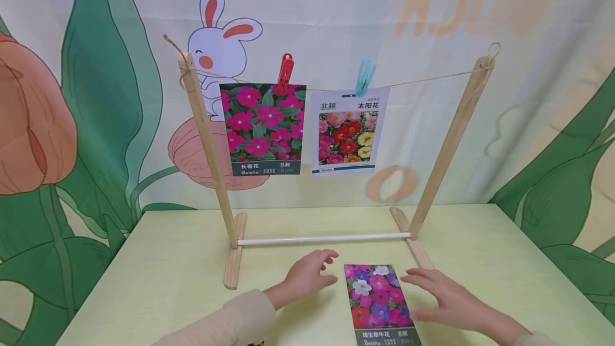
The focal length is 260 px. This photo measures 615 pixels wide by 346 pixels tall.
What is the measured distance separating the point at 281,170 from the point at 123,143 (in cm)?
37.0

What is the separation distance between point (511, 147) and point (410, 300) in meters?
0.485

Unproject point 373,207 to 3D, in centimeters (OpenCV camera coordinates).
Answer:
(19.1, 11.1, 74.8)

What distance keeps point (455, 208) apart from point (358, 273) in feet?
1.280

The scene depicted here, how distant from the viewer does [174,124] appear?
532 mm

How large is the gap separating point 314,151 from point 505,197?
63.3 centimetres

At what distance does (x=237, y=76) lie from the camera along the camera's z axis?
0.477 metres

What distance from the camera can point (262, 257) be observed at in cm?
59.1

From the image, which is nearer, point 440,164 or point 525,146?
point 440,164

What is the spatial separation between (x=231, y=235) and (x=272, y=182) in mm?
196

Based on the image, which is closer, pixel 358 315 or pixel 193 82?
pixel 193 82

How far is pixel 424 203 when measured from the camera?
556mm

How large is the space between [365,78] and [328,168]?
0.175 m

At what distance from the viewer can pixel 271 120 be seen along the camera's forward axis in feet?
1.239

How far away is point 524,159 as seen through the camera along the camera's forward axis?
63.6cm

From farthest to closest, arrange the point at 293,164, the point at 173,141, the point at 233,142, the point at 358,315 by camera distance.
the point at 173,141 > the point at 358,315 > the point at 293,164 > the point at 233,142

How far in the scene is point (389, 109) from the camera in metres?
0.558

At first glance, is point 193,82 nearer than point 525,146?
Yes

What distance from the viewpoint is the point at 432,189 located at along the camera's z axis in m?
0.529

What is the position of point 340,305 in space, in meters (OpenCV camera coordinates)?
(0.063, 0.285, 0.503)

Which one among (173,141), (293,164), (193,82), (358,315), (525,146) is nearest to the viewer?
(193,82)

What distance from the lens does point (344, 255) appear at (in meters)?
0.594

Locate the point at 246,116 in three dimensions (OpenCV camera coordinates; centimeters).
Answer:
(-8.6, -8.9, 36.8)
